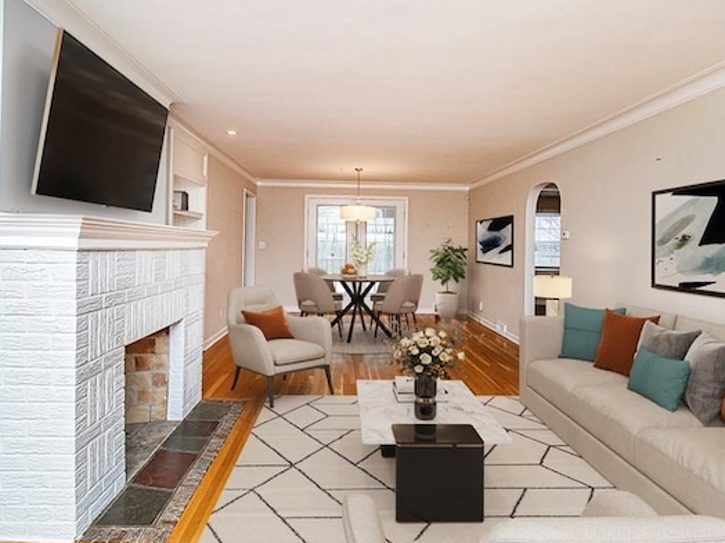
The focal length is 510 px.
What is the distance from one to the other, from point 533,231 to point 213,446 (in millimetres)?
4835

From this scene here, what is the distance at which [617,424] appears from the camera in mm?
2756

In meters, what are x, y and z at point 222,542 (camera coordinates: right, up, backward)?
(-0.63, -1.21, -2.30)

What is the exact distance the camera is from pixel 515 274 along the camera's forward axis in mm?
6977

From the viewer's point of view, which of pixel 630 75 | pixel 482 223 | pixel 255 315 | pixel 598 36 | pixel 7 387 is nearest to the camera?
pixel 7 387

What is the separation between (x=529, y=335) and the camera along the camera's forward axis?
13.4 feet

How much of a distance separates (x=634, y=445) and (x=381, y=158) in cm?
484

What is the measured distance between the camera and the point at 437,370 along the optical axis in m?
2.91

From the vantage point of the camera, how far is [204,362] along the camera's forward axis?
5509 millimetres

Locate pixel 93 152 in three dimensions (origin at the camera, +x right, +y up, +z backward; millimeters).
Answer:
(-1438, 637, -2729)

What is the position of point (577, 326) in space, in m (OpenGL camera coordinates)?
(1.66, -0.43, -3.96)

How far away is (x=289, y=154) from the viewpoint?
6501 mm

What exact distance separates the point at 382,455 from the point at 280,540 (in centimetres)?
105

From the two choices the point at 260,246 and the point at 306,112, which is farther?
the point at 260,246

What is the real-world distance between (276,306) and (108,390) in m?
2.32

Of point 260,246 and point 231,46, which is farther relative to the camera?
point 260,246

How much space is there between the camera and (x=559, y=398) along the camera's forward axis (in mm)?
3470

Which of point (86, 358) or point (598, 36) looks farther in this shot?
point (598, 36)

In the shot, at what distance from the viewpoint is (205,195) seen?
5795 millimetres

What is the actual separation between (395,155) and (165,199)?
3111 millimetres

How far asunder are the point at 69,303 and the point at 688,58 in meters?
3.66

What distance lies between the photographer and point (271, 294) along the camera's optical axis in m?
4.87

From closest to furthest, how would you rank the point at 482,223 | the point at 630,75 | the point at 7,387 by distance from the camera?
the point at 7,387, the point at 630,75, the point at 482,223
